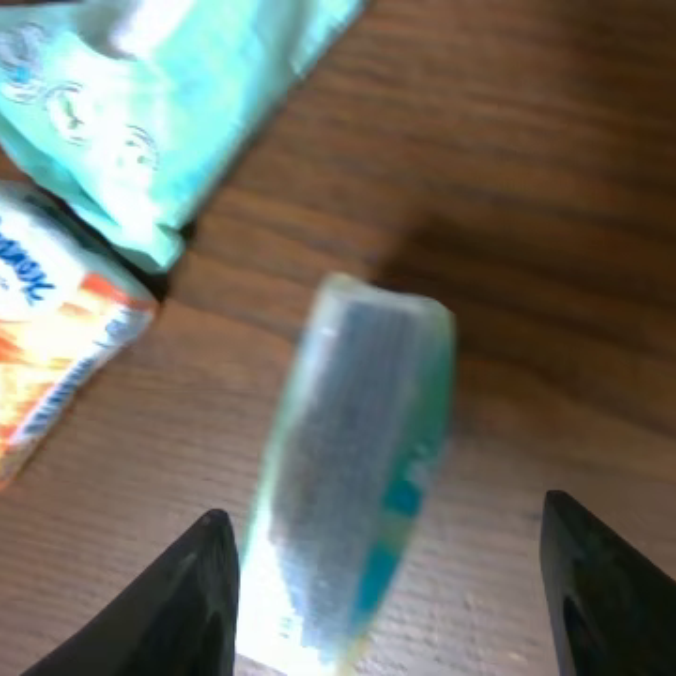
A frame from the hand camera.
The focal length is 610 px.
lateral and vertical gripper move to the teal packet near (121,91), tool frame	left 5.8 cm, up 6.4 cm
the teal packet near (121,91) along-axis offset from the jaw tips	7.9 cm
